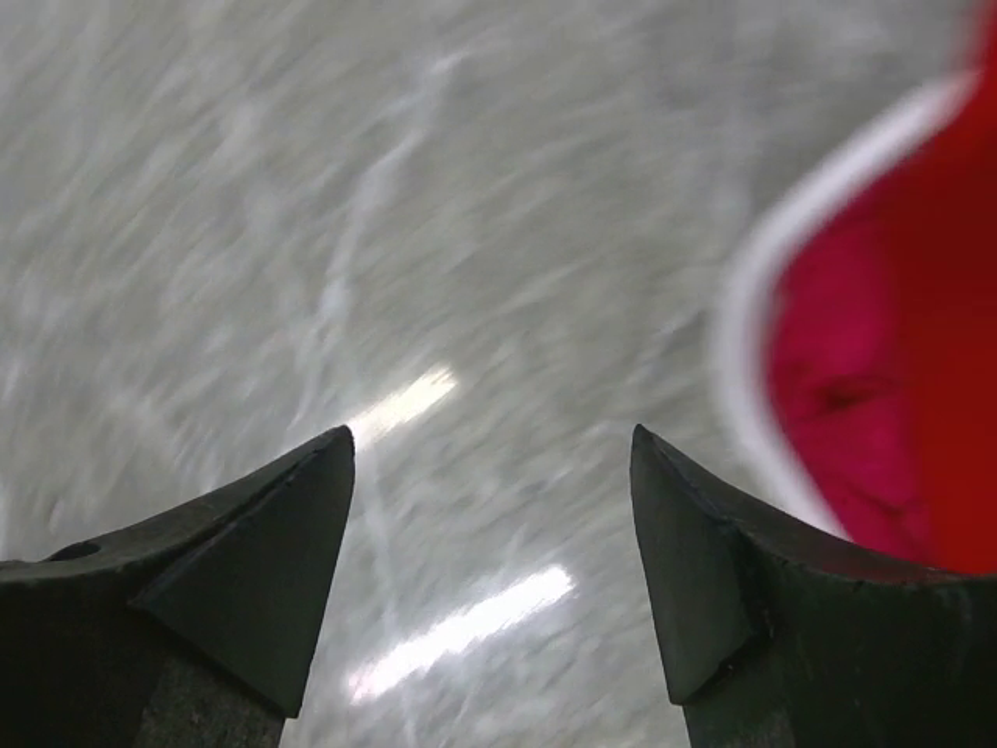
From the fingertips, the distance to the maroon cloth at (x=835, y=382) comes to 8 inches.
